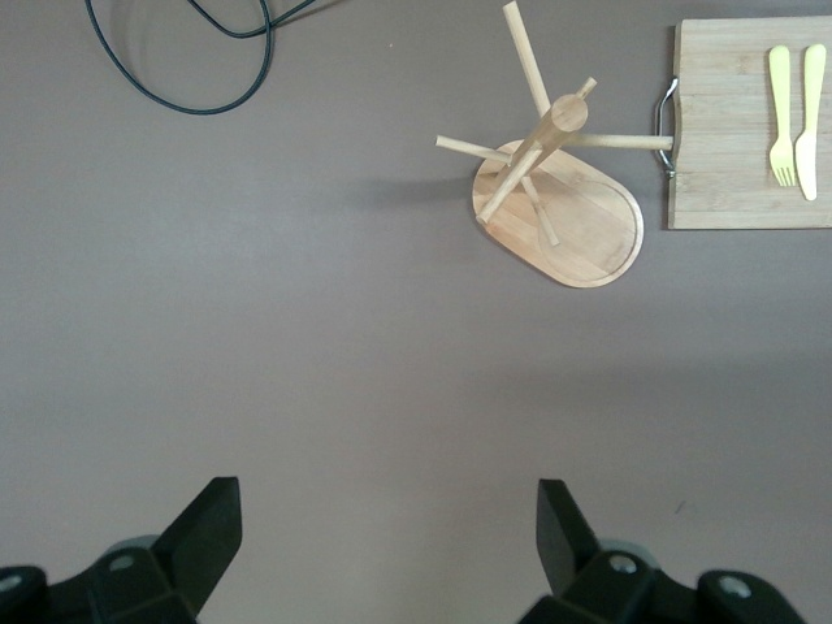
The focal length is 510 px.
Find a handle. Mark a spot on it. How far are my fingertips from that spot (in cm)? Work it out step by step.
Where the fingertips would meet: at (388, 508), depth ≈ 16.4 cm
Handle: at (778, 57), depth ≈ 57.3 cm
Forward = object depth - fingertip depth = 57.3 - 16.4 = 40.9 cm
Right of the fingertips ≈ 42.0 cm
Down from the fingertips ≈ -36.0 cm
Distance = √(forward² + right² + down²) = √(40.9² + 42.0² + (-36.0)²) = 68.8 cm
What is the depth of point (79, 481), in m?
0.666
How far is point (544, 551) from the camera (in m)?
0.141
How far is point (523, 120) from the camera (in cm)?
60.8
